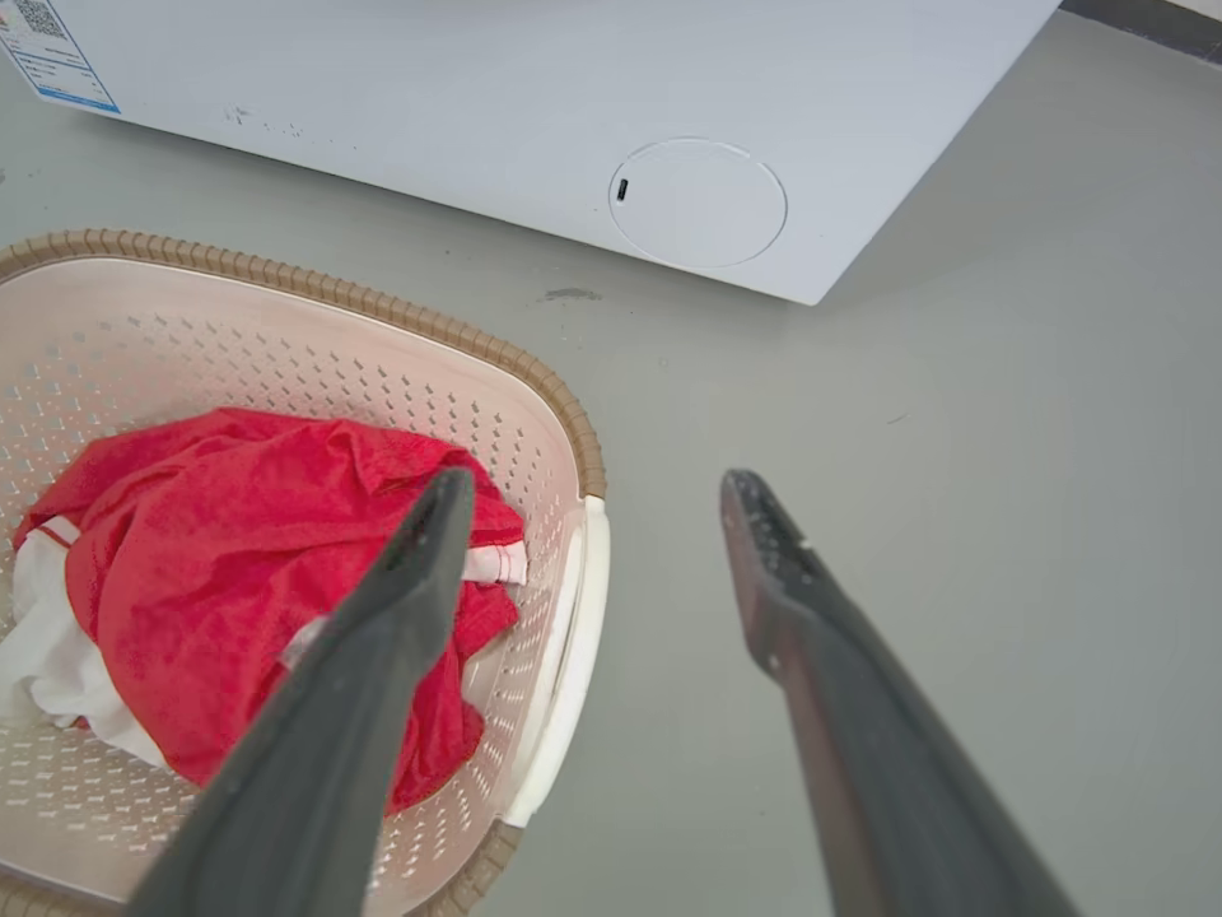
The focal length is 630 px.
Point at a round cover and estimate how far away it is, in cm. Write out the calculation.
Position in the image: (699, 204)
Endpoints: (610, 183), (785, 226)
Span in the image = √((785 - 610)² + (226 - 183)²) = 180 px
True span ≈ 11.8 cm
Distance = focal length × true span / span in the image = 630 × 11.8 / 180 = 41.3 cm
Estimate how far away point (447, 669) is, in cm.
31.2
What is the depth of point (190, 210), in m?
0.474
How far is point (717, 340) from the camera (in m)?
0.494
